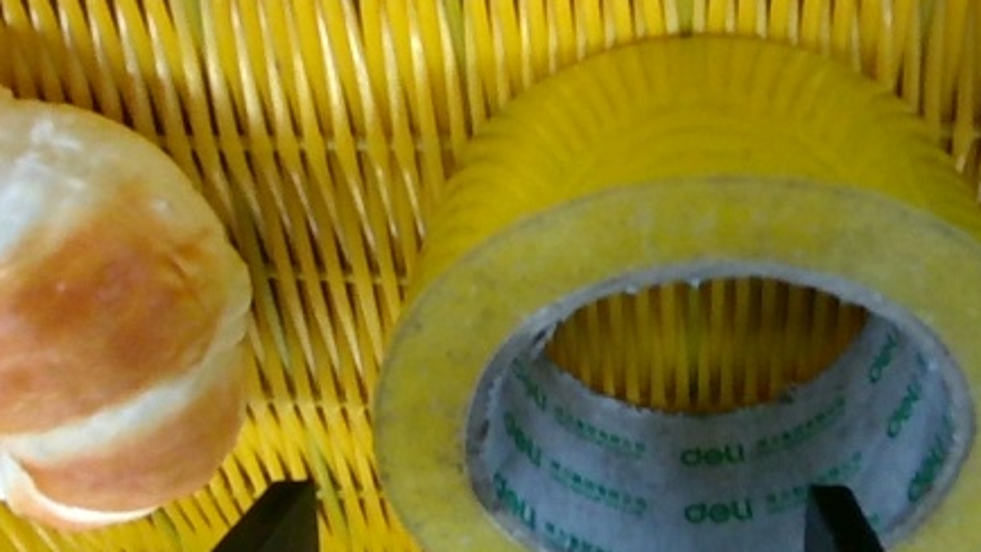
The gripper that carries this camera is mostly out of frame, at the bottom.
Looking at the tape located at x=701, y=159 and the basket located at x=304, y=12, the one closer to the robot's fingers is the tape.
